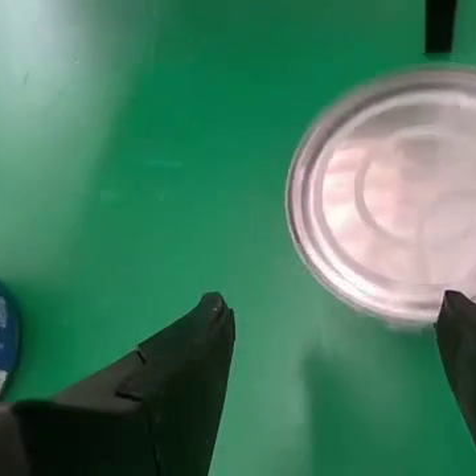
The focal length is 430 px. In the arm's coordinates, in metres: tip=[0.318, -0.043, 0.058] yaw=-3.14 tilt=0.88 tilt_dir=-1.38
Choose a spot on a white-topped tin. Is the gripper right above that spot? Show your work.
White-topped tin: at (436, 192)
Spot straight below the gripper: (353, 359)
Error right in the image ~ 0.033 m
Error up in the image ~ 0.041 m
Image right, in the arm's axes = (cos(yaw), sin(yaw)) = (cos(-3.14), sin(-3.14)) = (-1.000, -0.002)
Image up, in the arm's axes = (-sin(yaw), cos(yaw)) = (0.002, -1.000)
Move = error right * image right + error up * image up = 0.033 * (-1.000, -0.002) + 0.041 * (0.002, -1.000) = (-0.033, -0.041) m
New position = tip + move = (0.318, -0.043) + (-0.033, -0.041) = (0.285, -0.084) m
Length of the move = sqrt((-0.033)**2 + (-0.041)**2) = 0.053 m
Lined up (within 0.02 m)? 0.053 >= 0.02, so no
